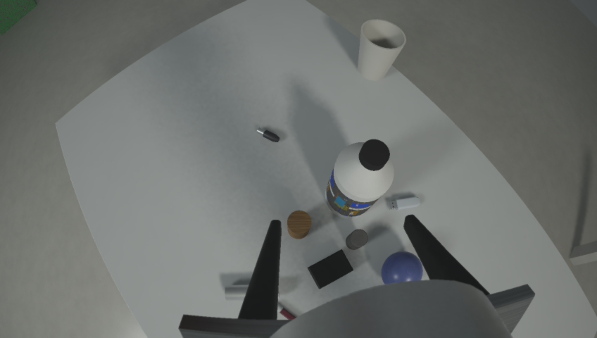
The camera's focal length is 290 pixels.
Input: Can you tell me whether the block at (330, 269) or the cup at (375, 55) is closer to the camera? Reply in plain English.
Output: Between the block at (330, 269) and the cup at (375, 55), the one more in the foreground is the block.
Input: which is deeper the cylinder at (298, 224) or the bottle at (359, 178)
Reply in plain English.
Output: Of the cylinder at (298, 224) and the bottle at (359, 178), the one with the larger depth is the cylinder.
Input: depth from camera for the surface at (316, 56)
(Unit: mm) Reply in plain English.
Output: Looking through the camera, the surface at (316, 56) is about 523 millimetres away.
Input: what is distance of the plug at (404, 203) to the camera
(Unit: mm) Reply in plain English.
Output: The plug at (404, 203) appears at a camera distance of 407 millimetres.
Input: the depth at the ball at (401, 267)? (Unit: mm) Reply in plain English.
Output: The ball at (401, 267) has a depth from the camera of 329 millimetres.
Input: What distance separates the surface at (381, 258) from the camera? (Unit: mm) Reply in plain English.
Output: In this image, the depth of the surface at (381, 258) is roughly 386 millimetres.
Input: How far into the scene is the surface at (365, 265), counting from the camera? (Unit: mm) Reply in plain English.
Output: The distance between the lens and the surface at (365, 265) is 382 millimetres.
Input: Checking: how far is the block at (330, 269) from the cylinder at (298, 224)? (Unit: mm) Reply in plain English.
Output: The Euclidean distance from the block at (330, 269) to the cylinder at (298, 224) measures 74 millimetres.
